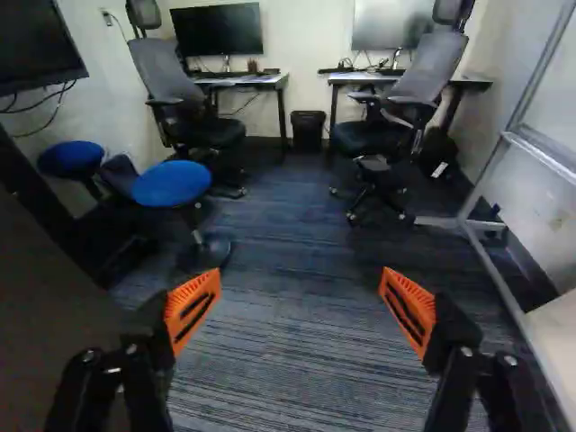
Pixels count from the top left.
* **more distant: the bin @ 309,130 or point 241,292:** the bin @ 309,130
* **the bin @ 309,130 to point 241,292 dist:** 1.81 metres
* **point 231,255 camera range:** 1.31 metres
